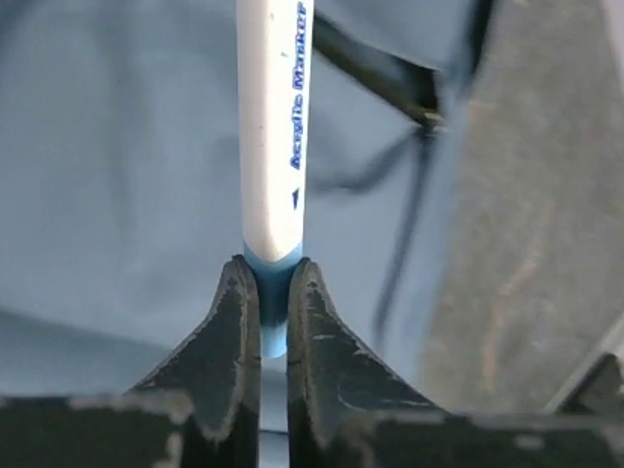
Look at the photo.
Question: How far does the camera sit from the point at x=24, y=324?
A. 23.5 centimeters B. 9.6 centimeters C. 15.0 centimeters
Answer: A

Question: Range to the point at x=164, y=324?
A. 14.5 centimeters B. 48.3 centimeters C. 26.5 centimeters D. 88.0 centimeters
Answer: C

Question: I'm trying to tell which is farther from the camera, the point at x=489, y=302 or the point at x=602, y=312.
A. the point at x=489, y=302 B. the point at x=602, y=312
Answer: B

